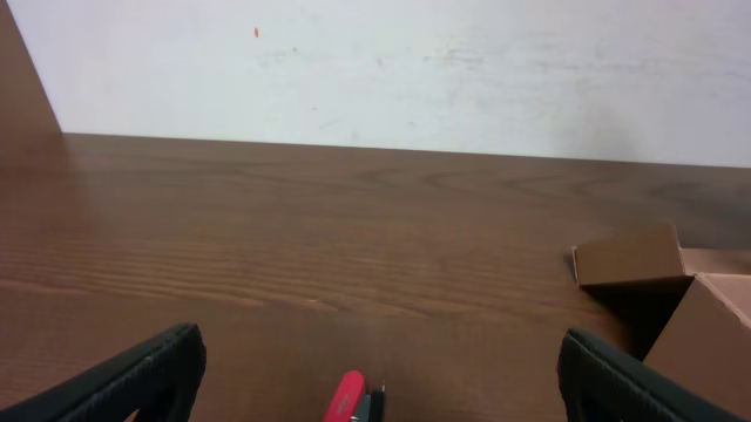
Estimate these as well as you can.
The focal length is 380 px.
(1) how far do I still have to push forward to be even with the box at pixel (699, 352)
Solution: 8 cm
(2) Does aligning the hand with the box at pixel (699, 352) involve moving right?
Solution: Yes
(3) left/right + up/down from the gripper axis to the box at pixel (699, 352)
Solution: Right by 18 cm; down by 9 cm
